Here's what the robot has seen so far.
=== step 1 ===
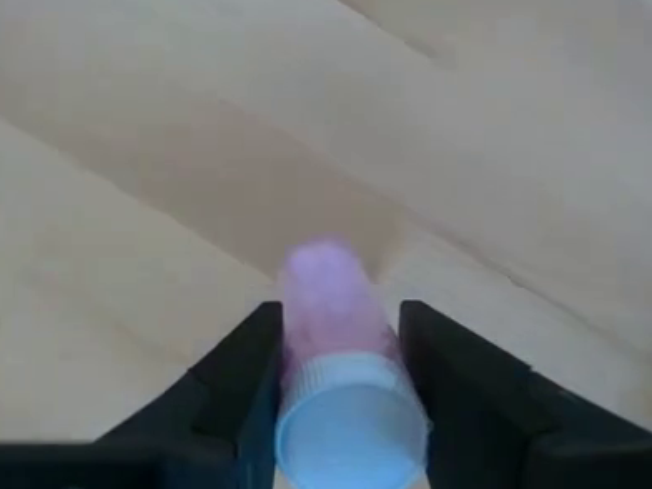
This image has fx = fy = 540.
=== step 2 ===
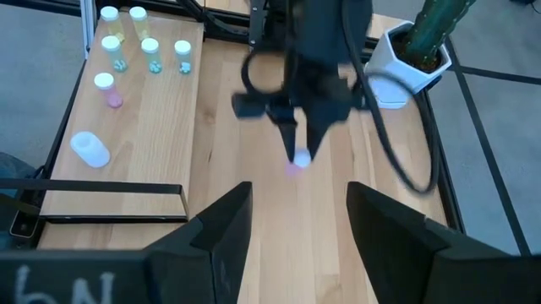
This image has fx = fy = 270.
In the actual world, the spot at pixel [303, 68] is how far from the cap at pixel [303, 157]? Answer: 129 mm
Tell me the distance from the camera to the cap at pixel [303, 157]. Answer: 381 mm
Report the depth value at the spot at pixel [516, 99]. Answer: 2166 mm
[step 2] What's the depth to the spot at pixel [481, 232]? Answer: 1587 mm
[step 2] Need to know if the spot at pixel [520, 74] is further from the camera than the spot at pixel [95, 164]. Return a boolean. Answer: True
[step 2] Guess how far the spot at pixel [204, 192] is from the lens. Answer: 478 mm
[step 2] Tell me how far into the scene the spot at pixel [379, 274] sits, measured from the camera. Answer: 81 mm
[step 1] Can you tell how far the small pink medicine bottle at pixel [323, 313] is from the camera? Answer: 109 mm
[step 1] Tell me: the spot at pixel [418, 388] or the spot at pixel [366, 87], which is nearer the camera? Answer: The spot at pixel [418, 388]
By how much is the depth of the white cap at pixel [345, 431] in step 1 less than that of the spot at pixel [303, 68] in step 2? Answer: 214 mm
